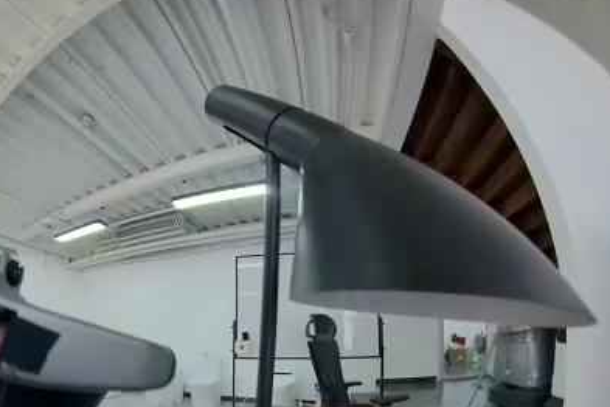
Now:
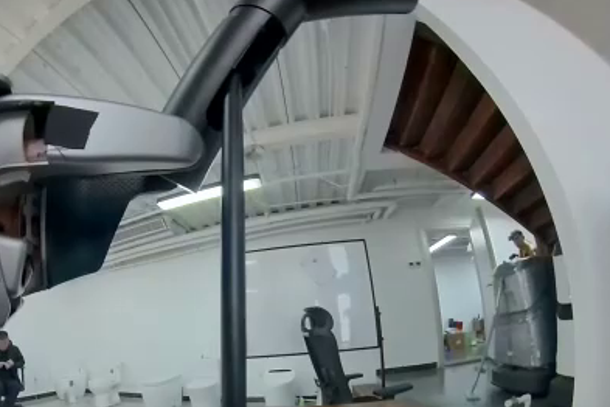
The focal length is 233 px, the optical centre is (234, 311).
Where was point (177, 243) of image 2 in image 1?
[188, 241]
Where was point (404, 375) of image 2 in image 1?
[403, 386]
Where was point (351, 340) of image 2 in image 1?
[353, 349]
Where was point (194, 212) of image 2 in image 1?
[207, 212]
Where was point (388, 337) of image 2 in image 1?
[389, 348]
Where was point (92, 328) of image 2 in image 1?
[98, 319]
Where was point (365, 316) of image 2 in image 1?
[368, 325]
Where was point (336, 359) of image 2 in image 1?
[336, 366]
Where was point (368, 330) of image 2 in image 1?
[370, 339]
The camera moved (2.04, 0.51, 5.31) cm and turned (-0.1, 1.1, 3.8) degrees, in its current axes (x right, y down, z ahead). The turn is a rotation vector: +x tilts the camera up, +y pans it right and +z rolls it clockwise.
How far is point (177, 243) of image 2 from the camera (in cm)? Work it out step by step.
Same point in image 1: (188, 241)
Lens distortion: small
With the camera's turn undone = (188, 241) rotated by (0.1, -1.1, -3.8) degrees = (179, 244)
Shift in x = 179 − 177 = 2 px, too small to triangulate
Estimated depth ≈ 358.2 cm
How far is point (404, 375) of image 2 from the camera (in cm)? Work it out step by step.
Same point in image 1: (403, 386)
Lens distortion: too large to triangulate
Estimated depth ≈ 279.4 cm
